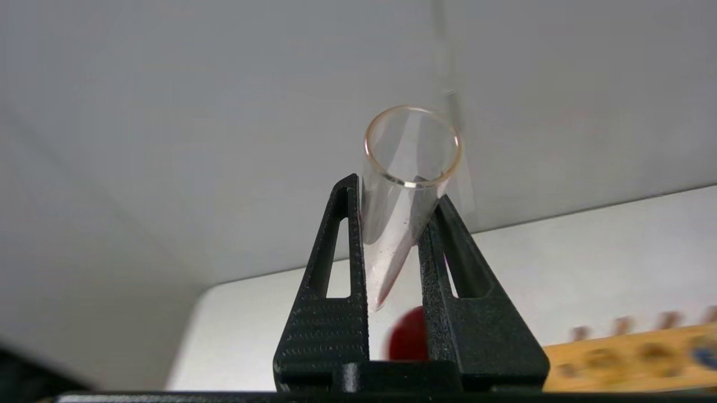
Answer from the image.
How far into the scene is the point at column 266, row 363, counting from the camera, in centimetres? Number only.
42.2
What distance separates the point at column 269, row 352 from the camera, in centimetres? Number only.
43.1
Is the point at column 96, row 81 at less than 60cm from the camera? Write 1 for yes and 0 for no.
1
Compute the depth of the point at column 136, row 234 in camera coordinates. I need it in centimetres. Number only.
45.3
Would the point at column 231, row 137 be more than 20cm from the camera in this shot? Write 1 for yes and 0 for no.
1
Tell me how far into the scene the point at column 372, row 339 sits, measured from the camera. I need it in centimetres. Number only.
40.3
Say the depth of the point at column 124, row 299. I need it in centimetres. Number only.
55.6
